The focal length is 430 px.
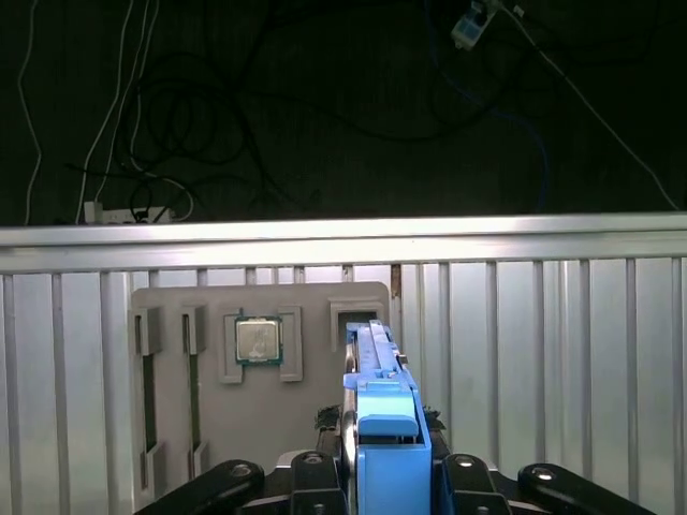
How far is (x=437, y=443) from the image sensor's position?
12.5 centimetres

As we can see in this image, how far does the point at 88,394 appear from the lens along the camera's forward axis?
34.6cm

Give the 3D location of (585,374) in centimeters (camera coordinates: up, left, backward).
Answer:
(-9.5, -20.6, -35.7)

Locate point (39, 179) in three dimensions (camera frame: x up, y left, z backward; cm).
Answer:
(23.2, 85.0, -117.3)

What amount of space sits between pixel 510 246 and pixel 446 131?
906 mm

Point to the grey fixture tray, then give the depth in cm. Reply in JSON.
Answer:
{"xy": [269, 430], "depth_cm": 34.3}

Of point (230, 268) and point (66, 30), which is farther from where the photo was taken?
point (66, 30)

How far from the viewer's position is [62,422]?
34.6 cm

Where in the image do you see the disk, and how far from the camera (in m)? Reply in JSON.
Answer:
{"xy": [381, 402], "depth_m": 0.125}

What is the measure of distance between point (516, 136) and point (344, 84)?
0.503 meters

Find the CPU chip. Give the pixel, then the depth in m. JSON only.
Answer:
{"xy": [259, 339], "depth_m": 0.330}

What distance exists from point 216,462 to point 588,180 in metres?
1.233

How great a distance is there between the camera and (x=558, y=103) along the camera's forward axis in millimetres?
1182

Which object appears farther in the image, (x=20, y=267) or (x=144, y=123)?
(x=144, y=123)

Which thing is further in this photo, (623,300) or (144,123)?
(144,123)

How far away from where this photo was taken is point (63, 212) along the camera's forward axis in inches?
46.11

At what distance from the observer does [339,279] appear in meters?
0.350

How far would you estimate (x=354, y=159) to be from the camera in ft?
3.840

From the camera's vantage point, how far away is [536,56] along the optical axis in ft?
3.852

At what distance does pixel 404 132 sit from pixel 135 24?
0.799m
